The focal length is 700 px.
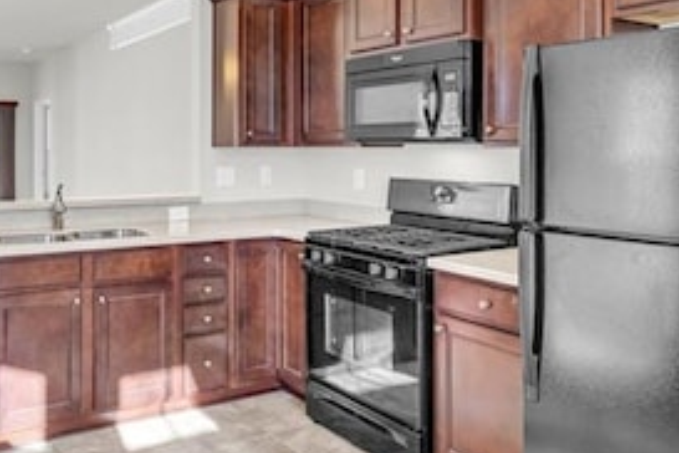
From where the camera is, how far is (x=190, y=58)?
4.30 m

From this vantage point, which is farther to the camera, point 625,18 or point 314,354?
point 314,354

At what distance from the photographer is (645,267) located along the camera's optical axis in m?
2.08

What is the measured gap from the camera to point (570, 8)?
276 centimetres

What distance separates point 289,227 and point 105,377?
1239mm

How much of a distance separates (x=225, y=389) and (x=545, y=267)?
78.4 inches

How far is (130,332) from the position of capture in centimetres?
334

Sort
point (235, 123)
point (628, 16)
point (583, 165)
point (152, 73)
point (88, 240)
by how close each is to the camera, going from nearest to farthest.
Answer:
point (583, 165) < point (628, 16) < point (88, 240) < point (235, 123) < point (152, 73)

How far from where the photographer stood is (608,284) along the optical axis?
2.17m

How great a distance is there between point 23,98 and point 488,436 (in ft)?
15.6

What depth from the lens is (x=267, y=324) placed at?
3.84 metres

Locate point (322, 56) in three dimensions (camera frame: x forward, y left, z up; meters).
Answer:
(3.97, 0.12, 0.98)

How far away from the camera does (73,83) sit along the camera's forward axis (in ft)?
19.5

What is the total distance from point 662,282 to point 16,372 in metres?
2.49

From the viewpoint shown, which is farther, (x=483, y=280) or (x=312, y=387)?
(x=312, y=387)

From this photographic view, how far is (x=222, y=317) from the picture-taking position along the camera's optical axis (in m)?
3.67

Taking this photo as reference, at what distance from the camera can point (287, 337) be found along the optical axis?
380 cm

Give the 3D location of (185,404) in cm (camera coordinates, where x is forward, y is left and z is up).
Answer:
(357, 80, -88)

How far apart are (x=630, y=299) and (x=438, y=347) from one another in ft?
3.11

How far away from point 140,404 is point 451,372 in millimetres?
1505

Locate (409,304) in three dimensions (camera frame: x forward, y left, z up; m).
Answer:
(2.98, -0.25, -0.30)

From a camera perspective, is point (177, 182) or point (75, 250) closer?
point (75, 250)

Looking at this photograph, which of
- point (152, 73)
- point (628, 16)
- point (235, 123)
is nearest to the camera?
point (628, 16)
